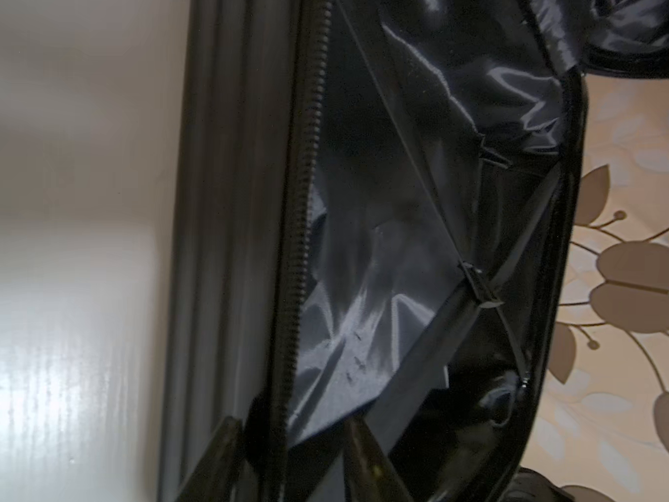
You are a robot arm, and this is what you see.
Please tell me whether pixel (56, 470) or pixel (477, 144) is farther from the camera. pixel (477, 144)
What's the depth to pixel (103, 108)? ~125mm
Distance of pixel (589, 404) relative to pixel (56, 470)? ~852mm
